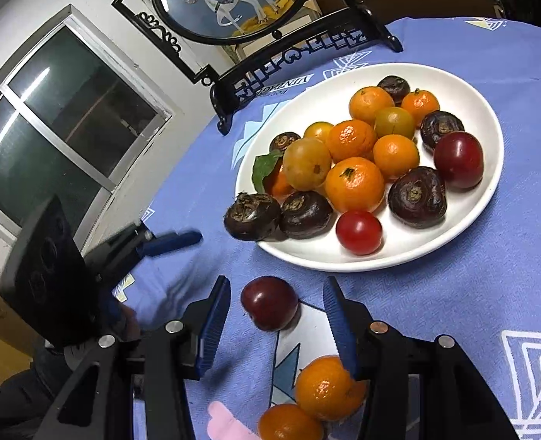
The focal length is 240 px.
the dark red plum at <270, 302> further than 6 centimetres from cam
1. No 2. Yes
2
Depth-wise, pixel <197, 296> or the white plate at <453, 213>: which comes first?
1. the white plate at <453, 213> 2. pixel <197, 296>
1
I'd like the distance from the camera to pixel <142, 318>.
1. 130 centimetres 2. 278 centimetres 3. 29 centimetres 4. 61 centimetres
3
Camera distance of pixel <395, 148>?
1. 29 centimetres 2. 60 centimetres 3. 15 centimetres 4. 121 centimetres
3
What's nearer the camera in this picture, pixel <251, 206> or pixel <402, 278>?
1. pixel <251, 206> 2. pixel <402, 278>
2
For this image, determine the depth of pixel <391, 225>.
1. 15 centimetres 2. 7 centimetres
1
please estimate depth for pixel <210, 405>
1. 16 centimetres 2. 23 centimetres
1
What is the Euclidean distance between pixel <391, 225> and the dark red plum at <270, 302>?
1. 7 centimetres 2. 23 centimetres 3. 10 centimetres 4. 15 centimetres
3
